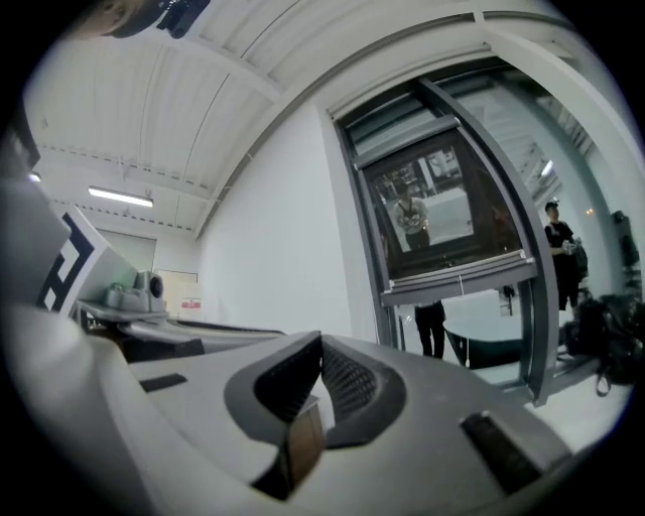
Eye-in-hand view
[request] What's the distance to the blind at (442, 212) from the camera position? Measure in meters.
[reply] 0.544 meters
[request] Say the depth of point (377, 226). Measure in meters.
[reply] 0.729 meters
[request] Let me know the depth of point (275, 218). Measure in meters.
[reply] 0.844 meters
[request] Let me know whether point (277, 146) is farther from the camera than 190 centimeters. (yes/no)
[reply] No
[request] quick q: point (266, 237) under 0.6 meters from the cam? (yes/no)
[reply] No
